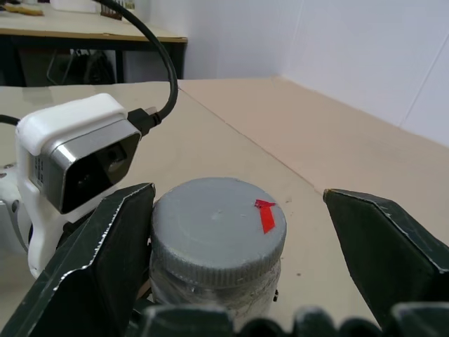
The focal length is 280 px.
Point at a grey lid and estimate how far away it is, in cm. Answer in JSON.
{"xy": [209, 240], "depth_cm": 7.7}
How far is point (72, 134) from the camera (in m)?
0.113
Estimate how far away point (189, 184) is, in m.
0.099
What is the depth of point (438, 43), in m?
0.536
